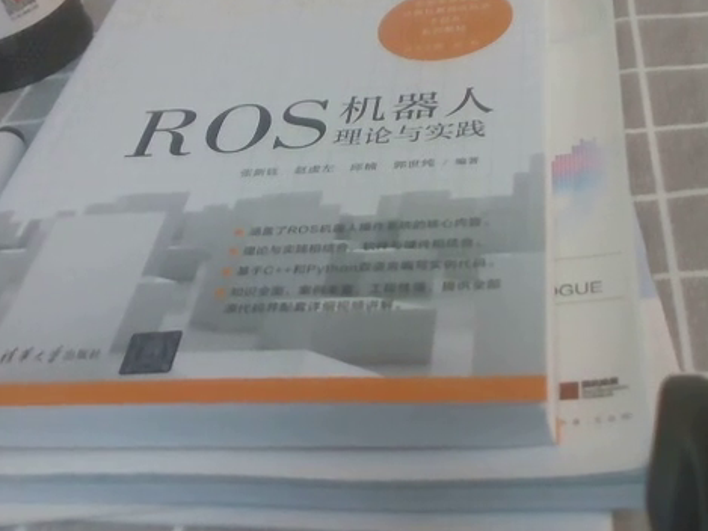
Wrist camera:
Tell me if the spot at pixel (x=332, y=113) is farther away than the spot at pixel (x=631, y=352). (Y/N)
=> Y
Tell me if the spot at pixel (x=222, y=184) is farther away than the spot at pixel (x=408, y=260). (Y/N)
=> Y
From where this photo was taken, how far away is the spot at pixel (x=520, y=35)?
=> around 332 millimetres
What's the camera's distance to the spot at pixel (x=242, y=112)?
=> around 329 millimetres
